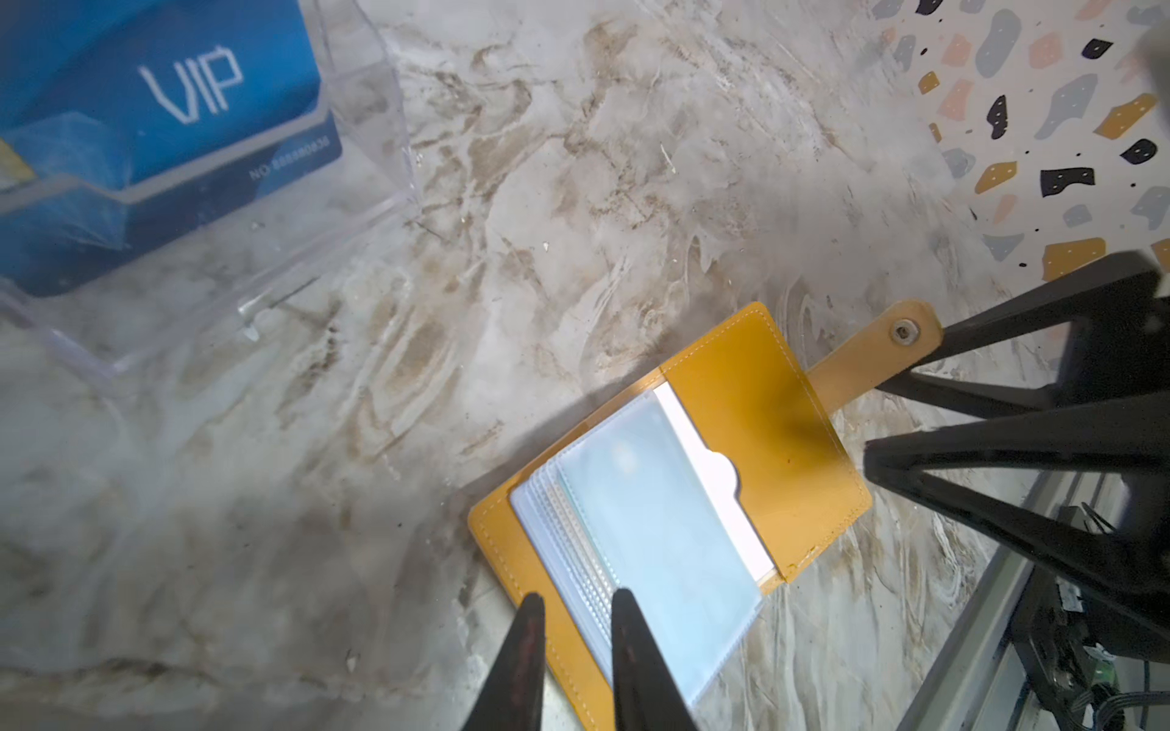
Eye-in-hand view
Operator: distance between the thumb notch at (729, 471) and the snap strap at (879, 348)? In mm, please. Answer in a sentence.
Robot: Between the thumb notch and the snap strap, the distance is 77 mm.
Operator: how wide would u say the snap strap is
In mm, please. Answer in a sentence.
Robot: The snap strap measures 22 mm across.
